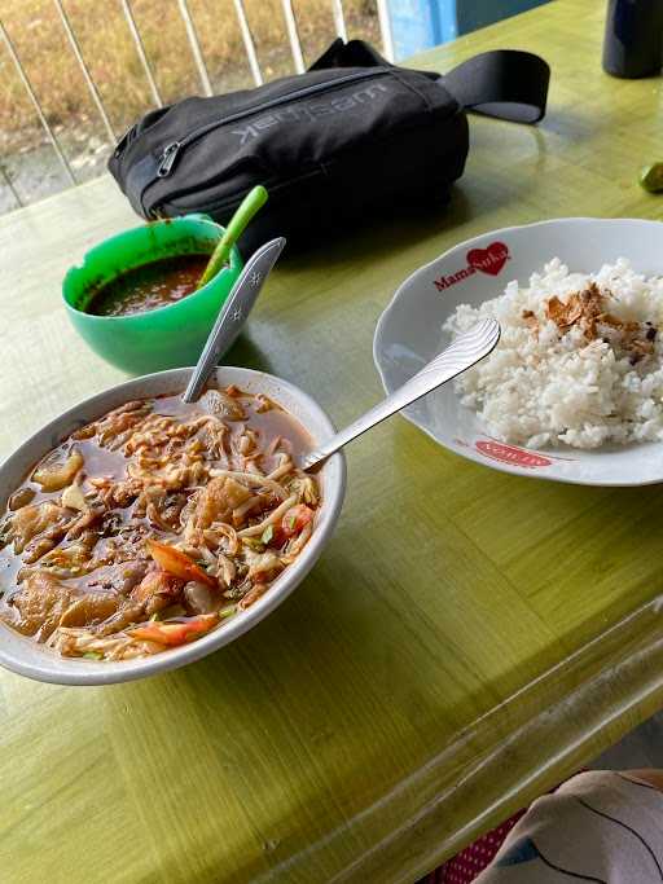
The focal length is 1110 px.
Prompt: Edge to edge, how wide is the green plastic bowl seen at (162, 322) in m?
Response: 0.109

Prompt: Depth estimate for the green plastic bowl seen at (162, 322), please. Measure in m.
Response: 0.662

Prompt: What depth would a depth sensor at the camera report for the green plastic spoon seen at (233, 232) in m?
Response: 0.704

